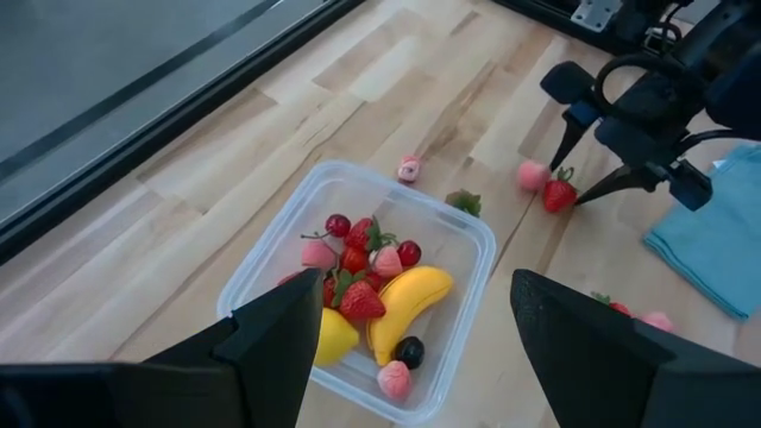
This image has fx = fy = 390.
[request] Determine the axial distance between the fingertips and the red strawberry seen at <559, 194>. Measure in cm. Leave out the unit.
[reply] 34.4
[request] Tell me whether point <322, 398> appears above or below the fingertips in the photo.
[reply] Below
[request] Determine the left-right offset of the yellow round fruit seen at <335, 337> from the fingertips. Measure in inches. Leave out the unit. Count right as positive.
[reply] -2.0
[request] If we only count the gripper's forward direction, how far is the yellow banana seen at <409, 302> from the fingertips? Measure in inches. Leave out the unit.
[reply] 8.4
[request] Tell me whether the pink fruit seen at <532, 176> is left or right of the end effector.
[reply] right
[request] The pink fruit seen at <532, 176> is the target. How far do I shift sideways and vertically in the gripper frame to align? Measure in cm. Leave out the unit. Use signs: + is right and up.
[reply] 17.0, -5.7
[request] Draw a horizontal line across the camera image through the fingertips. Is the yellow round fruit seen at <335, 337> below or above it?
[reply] Below
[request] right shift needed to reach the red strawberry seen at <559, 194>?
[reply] Yep
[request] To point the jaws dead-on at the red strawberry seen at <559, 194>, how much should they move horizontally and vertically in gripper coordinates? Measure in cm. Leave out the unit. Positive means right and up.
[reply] 19.8, -7.4
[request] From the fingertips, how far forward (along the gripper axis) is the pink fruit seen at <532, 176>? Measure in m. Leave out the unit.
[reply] 0.363
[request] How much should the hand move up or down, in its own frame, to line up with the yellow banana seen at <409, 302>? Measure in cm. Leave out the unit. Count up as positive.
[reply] -14.0
